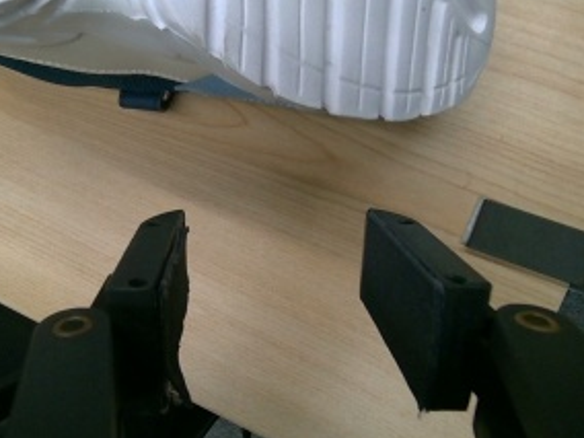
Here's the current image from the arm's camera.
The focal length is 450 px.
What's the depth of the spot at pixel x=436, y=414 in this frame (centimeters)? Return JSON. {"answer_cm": 18.6}
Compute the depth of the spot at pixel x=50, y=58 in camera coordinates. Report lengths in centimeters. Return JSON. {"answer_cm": 13.4}
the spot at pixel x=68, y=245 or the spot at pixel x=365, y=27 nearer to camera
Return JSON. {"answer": "spot at pixel x=365, y=27"}
